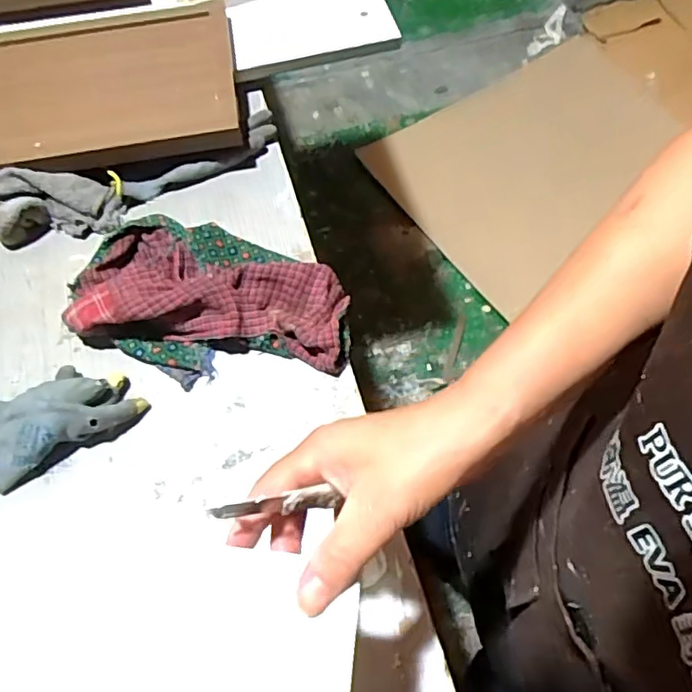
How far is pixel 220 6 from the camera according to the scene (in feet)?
2.343

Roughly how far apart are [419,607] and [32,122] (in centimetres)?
61.2

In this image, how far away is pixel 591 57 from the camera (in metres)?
1.698

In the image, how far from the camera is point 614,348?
29.9cm

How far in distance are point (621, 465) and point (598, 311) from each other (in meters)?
0.077

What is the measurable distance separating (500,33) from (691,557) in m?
1.833

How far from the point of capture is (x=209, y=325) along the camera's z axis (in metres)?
0.540

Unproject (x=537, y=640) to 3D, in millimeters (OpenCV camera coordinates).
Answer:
(129, 199, 405)

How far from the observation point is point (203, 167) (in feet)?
2.132

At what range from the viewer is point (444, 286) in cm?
144.5

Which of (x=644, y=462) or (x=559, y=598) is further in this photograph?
(x=559, y=598)

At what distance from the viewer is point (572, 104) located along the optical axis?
1760mm

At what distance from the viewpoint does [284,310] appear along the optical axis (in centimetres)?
56.3

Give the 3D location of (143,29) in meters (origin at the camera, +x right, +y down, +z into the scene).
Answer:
(-0.241, -0.376, 0.695)

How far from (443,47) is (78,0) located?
1.265 m

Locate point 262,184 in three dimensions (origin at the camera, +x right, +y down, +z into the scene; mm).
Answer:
(-94, -183, 664)

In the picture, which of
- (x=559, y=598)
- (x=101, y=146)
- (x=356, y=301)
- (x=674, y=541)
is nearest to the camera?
(x=674, y=541)

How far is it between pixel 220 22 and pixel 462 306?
2.903 feet

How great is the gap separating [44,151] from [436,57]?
1.409 metres

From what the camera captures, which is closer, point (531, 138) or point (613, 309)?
point (613, 309)

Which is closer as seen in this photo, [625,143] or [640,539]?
[640,539]

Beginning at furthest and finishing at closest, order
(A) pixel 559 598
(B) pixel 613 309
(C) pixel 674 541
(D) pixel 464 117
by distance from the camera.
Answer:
(D) pixel 464 117 > (A) pixel 559 598 > (B) pixel 613 309 > (C) pixel 674 541

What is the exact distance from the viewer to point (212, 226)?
0.613 metres
